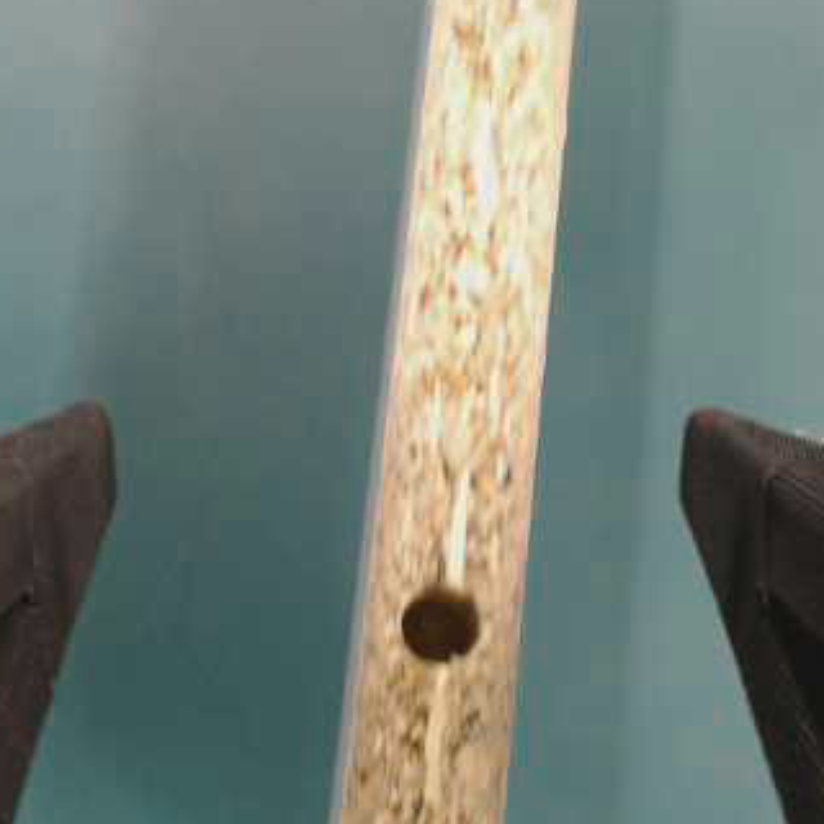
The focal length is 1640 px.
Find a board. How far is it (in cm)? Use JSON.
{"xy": [500, 166], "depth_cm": 17.9}
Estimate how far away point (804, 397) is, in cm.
21.9
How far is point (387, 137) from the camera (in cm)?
22.7
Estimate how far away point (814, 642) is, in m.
0.141
